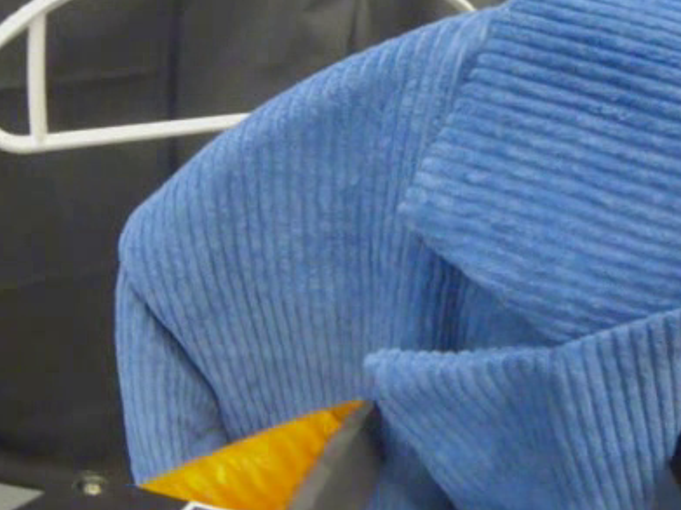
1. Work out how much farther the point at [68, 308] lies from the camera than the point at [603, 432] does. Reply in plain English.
Seen from the camera, the point at [68, 308] lies further off than the point at [603, 432] by about 77.6 cm.
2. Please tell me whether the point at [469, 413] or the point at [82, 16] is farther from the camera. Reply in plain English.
As for the point at [469, 413] and the point at [82, 16], the farther away is the point at [82, 16].
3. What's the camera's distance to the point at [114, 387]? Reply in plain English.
Relative to the camera, the point at [114, 387] sits at a depth of 95.7 cm.
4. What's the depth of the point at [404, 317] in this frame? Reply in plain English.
In camera coordinates, the point at [404, 317] has a depth of 13.5 cm.
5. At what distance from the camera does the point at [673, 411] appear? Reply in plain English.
Relative to the camera, the point at [673, 411] sits at a depth of 9.5 cm.
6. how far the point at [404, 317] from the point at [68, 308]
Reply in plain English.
The distance separating the point at [404, 317] and the point at [68, 308] is roughly 89.5 cm.
